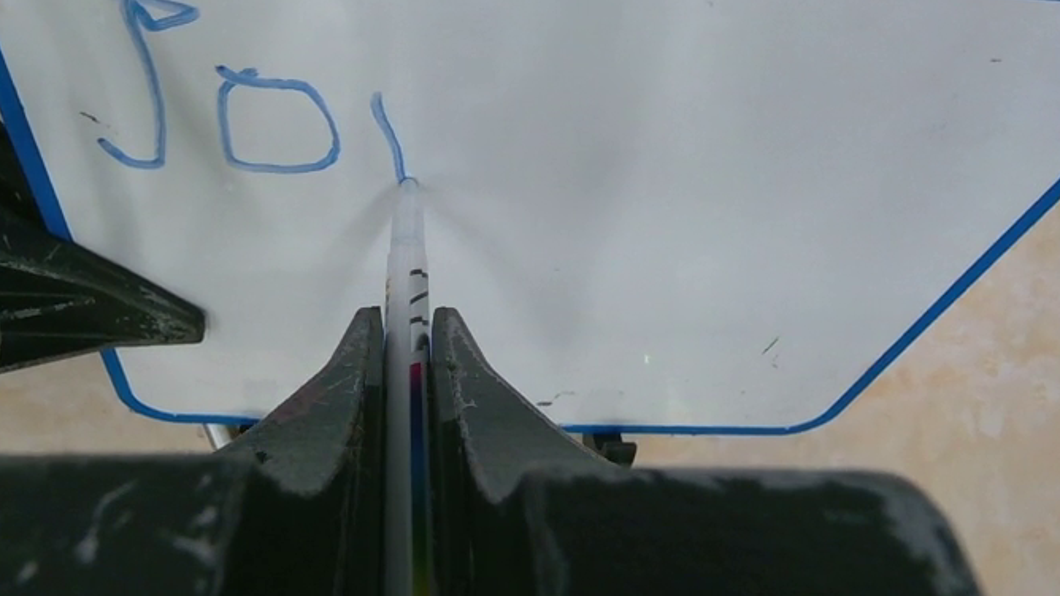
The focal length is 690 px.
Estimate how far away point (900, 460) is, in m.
0.331
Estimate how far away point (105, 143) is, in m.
0.176
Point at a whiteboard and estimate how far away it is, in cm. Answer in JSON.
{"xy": [743, 135], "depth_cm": 18.1}
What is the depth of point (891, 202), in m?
0.201
